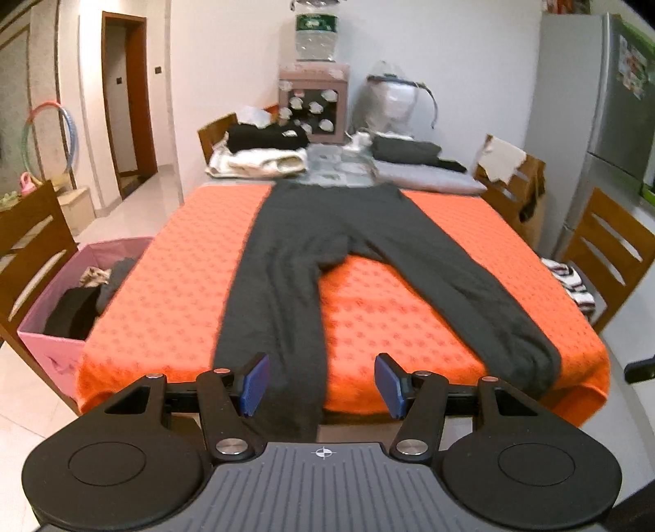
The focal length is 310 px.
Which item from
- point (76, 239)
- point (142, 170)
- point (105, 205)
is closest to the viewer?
point (76, 239)

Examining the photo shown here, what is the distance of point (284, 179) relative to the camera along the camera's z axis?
2.569 ft

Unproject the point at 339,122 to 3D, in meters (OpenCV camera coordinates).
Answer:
(0.060, -0.634, 1.084)

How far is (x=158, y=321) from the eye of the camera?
363 millimetres

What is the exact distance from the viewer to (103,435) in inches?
2.09

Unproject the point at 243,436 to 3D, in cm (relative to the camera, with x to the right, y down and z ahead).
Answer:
(-1.9, 3.5, 6.4)

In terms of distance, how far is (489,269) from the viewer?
498mm

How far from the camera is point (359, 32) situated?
0.993m

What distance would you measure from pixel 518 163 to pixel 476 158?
304 mm

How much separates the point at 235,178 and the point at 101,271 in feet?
1.543

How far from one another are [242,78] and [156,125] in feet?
8.261

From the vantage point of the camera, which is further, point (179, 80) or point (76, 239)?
point (76, 239)

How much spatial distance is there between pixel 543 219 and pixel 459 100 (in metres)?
0.688

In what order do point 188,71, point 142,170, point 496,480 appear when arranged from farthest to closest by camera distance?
point 142,170 → point 188,71 → point 496,480

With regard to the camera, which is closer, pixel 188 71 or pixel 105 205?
pixel 188 71

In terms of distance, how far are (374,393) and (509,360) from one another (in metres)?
0.183

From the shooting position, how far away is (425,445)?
6.1cm

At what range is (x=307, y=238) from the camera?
51.8 cm

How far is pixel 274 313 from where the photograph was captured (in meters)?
0.372

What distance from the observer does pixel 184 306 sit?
39.0cm

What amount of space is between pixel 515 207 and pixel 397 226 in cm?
89.1

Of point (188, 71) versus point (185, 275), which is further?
point (188, 71)

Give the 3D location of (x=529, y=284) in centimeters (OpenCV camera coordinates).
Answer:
(37.6, 0.0, 47.2)
